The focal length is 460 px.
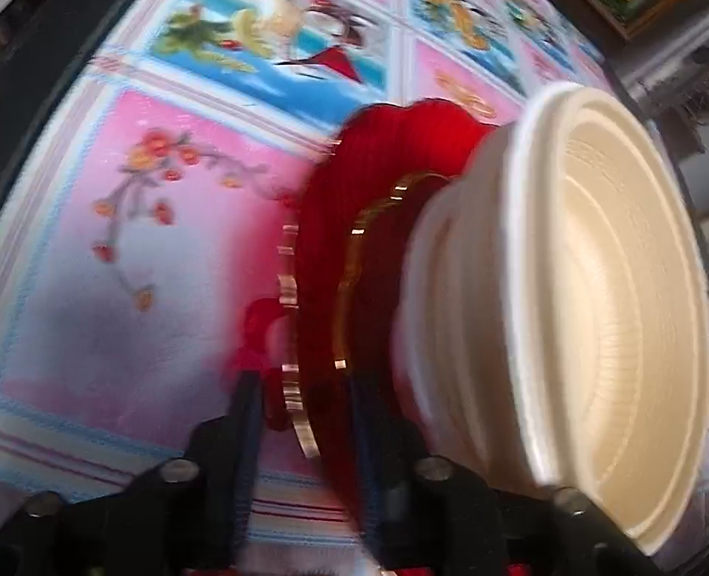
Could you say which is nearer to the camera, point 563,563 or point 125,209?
point 563,563

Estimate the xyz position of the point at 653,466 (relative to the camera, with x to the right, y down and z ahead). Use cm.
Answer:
(11.1, 6.6, 13.1)

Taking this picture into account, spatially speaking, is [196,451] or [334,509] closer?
[196,451]

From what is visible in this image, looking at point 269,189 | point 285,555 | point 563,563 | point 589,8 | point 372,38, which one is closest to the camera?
point 563,563

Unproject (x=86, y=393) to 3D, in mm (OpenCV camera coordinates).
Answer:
(-78, 32, 115)

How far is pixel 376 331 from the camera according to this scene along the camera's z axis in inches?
5.31

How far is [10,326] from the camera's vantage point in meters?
0.107

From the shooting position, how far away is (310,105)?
0.205m

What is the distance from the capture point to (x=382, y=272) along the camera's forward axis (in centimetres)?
14.1

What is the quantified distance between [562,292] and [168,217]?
127mm

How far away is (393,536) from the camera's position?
0.237 ft

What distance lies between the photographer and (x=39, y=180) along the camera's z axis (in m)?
0.125

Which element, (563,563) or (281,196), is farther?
(281,196)

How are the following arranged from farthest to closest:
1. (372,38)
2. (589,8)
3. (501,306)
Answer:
(589,8) > (372,38) > (501,306)

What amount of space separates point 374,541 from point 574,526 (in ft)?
0.122

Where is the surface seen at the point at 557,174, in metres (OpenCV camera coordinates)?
(0.044, -0.024, 0.089)

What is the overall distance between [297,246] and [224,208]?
0.051 metres

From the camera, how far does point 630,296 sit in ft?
0.548

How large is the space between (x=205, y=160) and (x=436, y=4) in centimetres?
28.9

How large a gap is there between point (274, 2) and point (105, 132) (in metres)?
0.141

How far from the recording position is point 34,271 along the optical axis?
0.116m

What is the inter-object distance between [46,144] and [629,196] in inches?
8.91

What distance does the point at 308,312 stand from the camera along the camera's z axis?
0.411 feet
